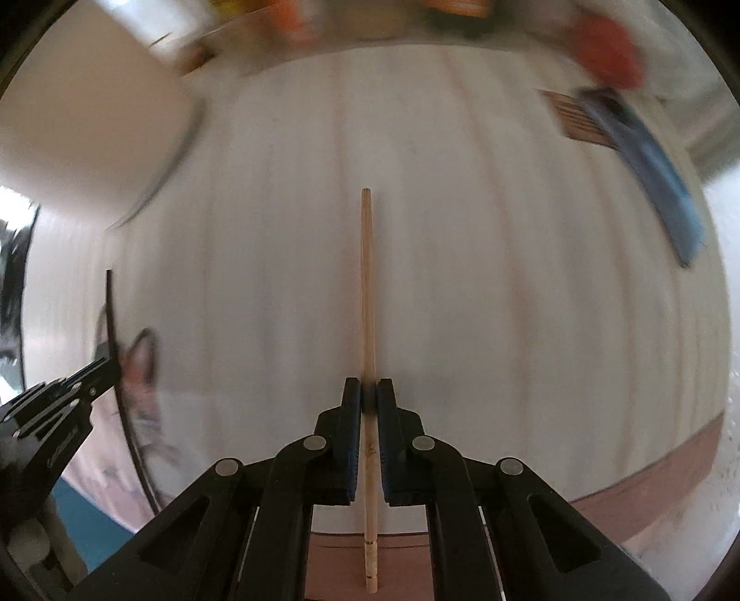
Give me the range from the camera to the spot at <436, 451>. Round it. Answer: 7 centimetres
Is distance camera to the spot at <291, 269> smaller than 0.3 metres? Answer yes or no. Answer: yes
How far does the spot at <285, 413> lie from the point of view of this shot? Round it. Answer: 12 centimetres
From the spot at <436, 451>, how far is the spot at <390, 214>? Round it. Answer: 9 centimetres
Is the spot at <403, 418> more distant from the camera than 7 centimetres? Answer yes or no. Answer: yes
